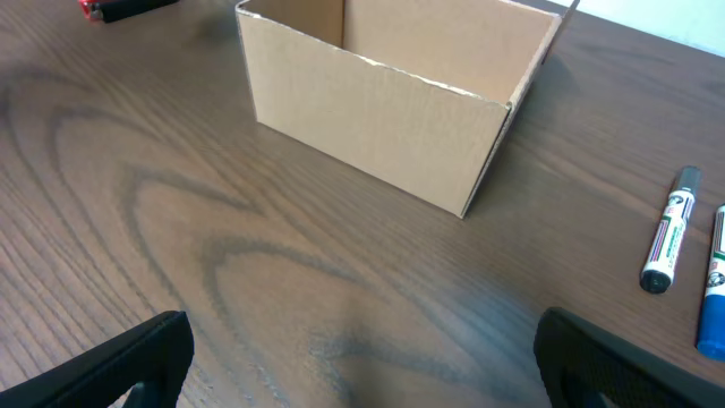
how about the spot at pixel 682,102, is it farther than 900 mm from the camera
A: Yes B: No
B

What's the camera depth reading for the spot at pixel 671,172?
A: 159 mm B: 316 mm C: 80 mm
B

how far away is the spot at pixel 293,60 from the camera in this shot
A: 123 mm B: 246 mm C: 493 mm
B

How far is the spot at pixel 327,84 from where the picture was taken?
A: 54 mm B: 245 mm C: 115 mm
B

Quick one: depth of the spot at pixel 197,321?
A: 379 mm B: 211 mm
B

